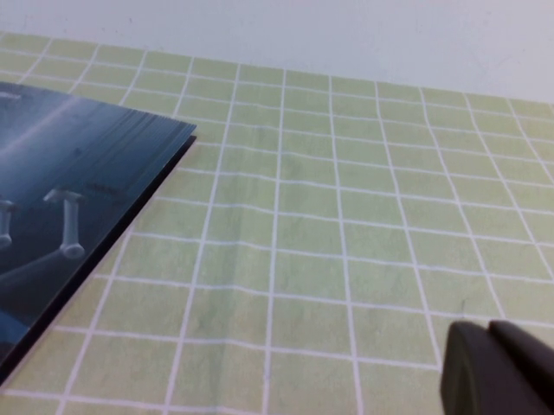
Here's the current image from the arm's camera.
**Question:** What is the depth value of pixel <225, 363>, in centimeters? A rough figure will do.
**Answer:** 27cm

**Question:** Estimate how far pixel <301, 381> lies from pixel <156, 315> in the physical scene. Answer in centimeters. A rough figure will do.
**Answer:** 9cm

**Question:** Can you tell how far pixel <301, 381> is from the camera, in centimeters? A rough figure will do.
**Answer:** 27cm

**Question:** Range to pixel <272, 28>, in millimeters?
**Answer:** 550mm

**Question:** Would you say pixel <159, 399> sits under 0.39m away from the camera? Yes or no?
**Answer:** yes

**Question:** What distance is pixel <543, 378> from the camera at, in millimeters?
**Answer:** 84mm

